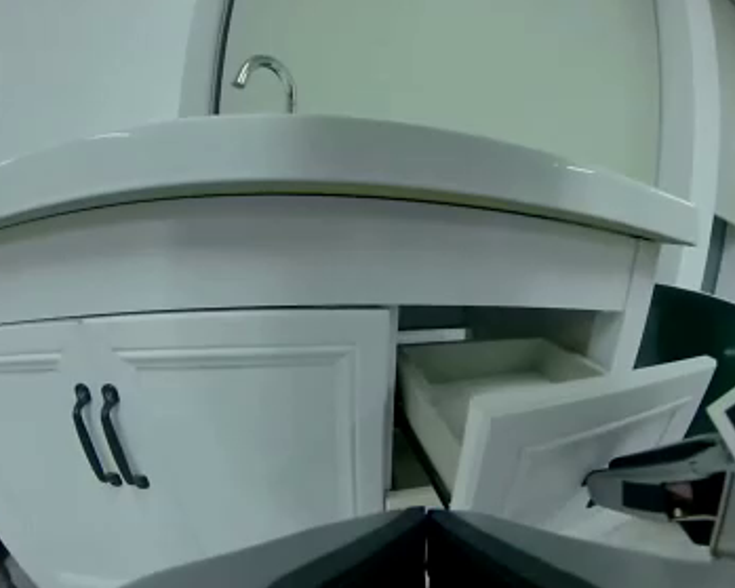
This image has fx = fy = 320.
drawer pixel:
x=561, y=424
